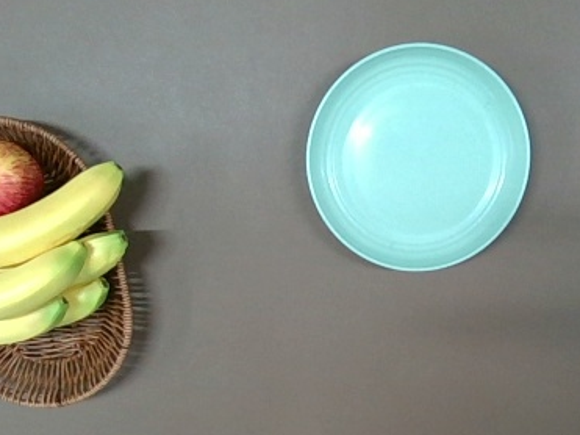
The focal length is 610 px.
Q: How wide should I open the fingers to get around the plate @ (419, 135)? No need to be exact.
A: Maybe 0.20 metres.
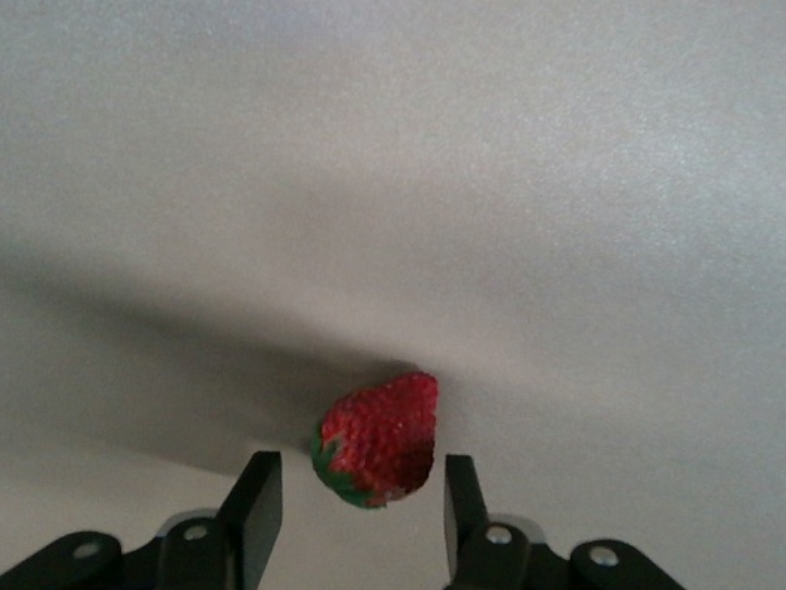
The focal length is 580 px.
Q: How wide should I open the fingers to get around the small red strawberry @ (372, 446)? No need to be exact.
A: Maybe 0.03 metres.
